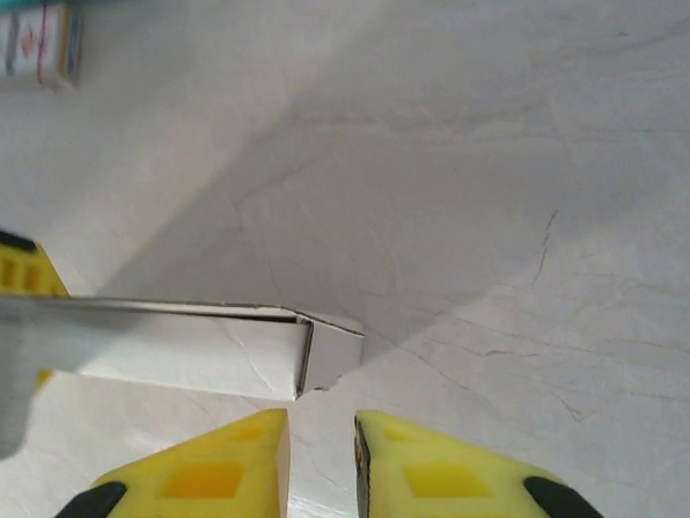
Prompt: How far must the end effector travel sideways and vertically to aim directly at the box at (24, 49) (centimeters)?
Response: Shift 22.4 cm left and 6.7 cm up.

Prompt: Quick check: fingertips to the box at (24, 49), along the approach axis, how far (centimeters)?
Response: It's 31.1 cm.

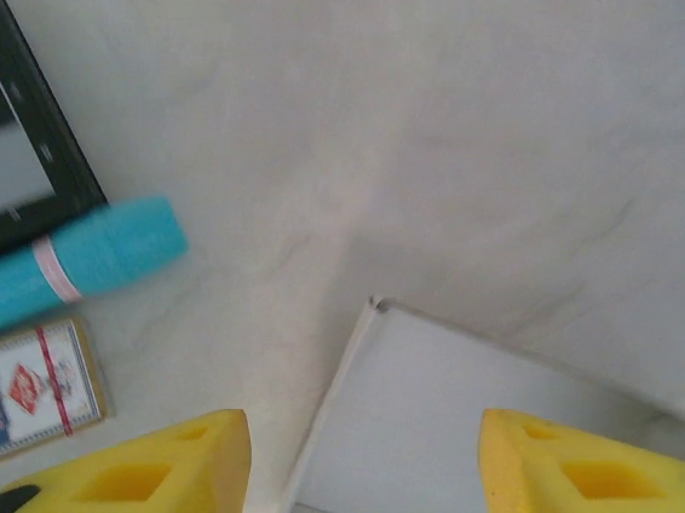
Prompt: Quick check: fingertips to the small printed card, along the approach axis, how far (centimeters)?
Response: It's 11.7 cm.

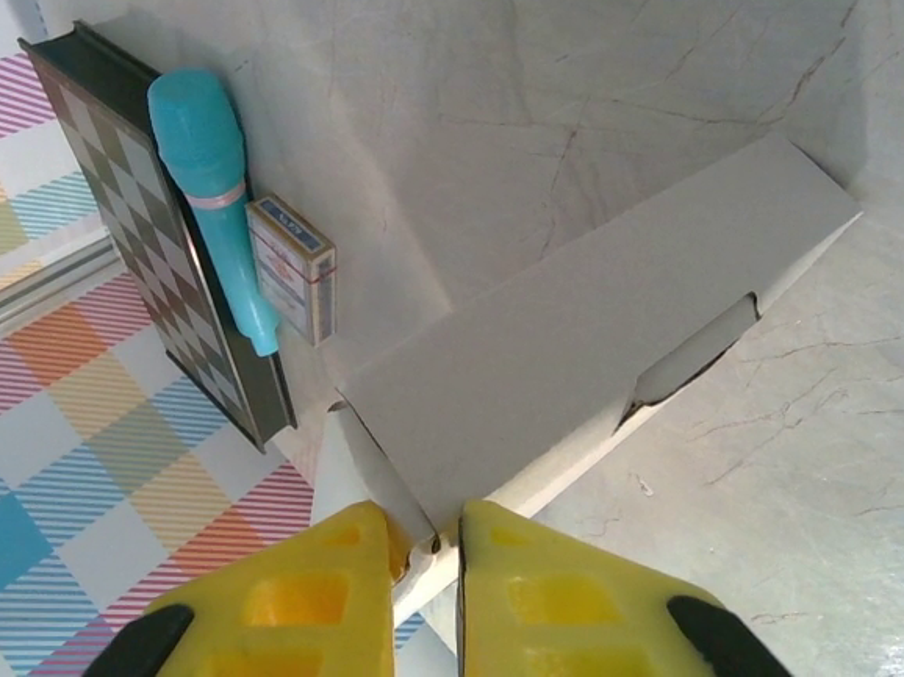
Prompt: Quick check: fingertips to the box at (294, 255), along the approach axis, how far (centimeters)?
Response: It's 25.6 cm.

